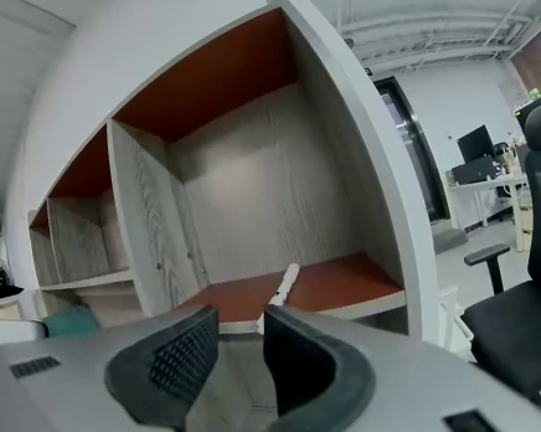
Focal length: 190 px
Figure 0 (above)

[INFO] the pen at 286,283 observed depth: 0.191 metres
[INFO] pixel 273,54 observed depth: 0.188 metres
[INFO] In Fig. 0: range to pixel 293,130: 0.259 metres
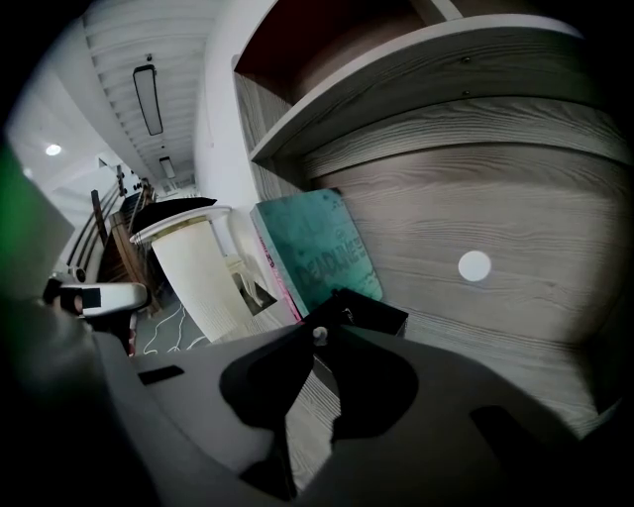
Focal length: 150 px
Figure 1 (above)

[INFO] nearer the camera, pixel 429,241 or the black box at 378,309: The black box at 378,309
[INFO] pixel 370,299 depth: 0.162 metres
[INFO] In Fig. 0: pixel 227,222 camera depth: 0.287 metres
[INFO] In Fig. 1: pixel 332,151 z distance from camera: 0.243 metres
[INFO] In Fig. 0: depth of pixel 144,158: 0.228 metres
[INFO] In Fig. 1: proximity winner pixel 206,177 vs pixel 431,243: Pixel 431,243
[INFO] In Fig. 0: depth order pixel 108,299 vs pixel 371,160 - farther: Pixel 108,299
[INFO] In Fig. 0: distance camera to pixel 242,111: 0.274 metres
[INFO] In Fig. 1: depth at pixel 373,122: 0.169 metres
